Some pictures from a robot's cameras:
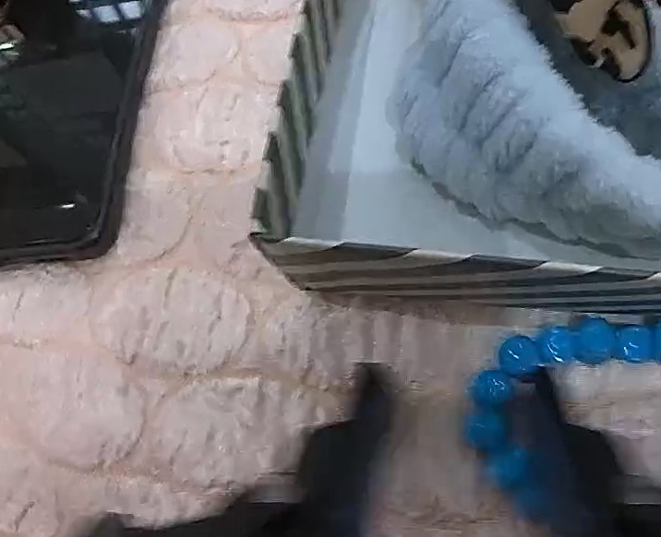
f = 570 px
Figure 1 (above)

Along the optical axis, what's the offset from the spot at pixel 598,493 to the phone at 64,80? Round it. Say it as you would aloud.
nine centimetres
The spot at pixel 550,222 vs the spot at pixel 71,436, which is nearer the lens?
the spot at pixel 550,222
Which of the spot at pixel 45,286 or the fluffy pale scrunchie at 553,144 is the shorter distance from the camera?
the fluffy pale scrunchie at 553,144
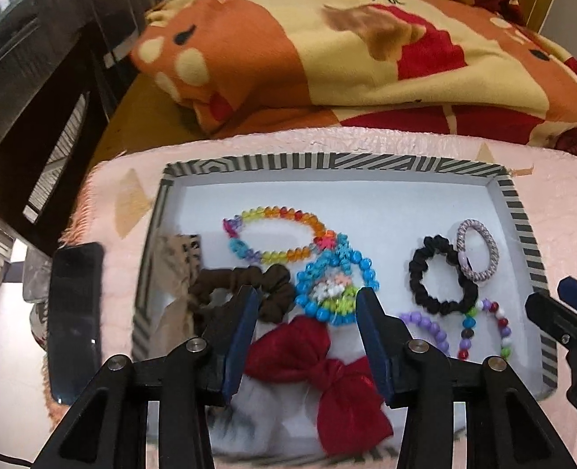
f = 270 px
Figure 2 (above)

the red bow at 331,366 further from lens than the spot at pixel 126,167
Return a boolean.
false
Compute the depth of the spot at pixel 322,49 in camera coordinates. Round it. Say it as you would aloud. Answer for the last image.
nineteen centimetres
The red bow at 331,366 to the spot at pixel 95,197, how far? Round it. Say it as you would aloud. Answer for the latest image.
twenty-seven centimetres
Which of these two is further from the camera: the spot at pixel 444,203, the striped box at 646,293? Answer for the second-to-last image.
the spot at pixel 444,203
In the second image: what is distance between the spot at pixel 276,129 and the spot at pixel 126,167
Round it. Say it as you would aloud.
sixteen centimetres
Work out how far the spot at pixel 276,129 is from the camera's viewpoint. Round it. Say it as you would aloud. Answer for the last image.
twenty-six centimetres
